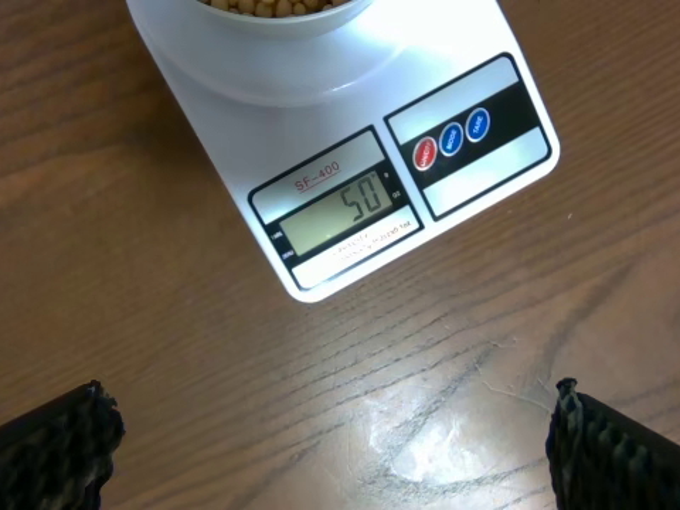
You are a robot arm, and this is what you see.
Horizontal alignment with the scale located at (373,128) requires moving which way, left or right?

Right

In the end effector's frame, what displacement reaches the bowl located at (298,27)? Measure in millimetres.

Left 15 mm, up 74 mm and forward 122 mm

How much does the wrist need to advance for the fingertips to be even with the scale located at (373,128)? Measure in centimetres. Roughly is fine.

15 cm

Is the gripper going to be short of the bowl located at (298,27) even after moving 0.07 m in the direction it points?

Yes

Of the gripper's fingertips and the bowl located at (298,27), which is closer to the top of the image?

The bowl located at (298,27)

